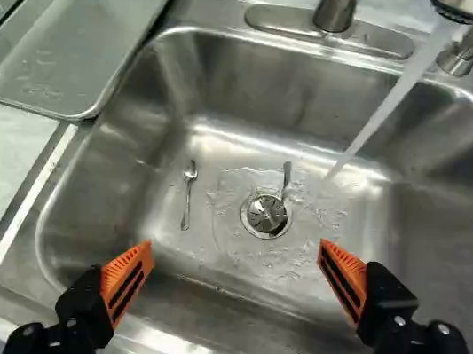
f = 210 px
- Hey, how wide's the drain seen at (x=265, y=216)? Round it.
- I'd put it at 11 centimeters.
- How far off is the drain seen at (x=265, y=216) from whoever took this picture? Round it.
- The drain seen at (x=265, y=216) sits about 47 centimeters away.
